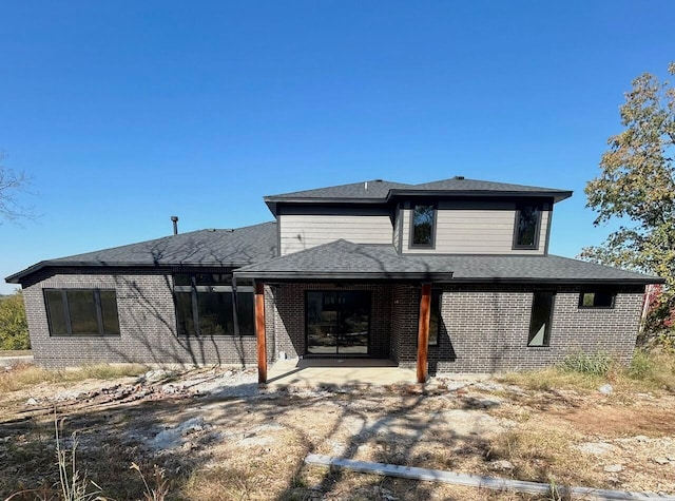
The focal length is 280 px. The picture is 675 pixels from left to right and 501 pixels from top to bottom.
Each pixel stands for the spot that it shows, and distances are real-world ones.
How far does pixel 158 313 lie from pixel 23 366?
639 cm

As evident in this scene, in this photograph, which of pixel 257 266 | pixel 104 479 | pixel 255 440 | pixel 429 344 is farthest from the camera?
pixel 429 344

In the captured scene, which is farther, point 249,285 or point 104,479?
point 249,285

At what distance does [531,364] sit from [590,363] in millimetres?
1416

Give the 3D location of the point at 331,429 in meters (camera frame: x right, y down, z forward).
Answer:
(-0.10, 2.97, 4.71)

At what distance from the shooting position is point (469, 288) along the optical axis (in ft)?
26.8

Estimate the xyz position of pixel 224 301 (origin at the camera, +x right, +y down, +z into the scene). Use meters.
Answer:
(-3.79, 1.69, 9.52)

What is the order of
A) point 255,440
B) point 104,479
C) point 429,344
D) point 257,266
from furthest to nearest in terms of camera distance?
point 429,344, point 257,266, point 255,440, point 104,479

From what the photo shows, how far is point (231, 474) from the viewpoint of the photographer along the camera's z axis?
3.48 m

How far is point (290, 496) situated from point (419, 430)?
8.31 feet

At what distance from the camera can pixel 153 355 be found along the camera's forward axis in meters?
9.62

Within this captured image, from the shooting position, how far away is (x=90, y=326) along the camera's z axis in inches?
377

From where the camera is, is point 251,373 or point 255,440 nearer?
point 255,440

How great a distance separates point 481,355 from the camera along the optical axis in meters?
8.37

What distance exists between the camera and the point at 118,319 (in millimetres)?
9531

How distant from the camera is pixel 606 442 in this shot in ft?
14.5

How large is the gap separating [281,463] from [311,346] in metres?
5.80

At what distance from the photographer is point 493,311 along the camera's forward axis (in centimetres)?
825

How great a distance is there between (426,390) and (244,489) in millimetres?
5177

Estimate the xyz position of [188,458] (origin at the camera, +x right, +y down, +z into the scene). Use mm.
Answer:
(-2044, 2846, 3900)

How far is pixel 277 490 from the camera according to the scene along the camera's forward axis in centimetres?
319

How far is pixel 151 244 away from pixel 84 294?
2558mm

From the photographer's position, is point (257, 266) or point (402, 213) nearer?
point (257, 266)
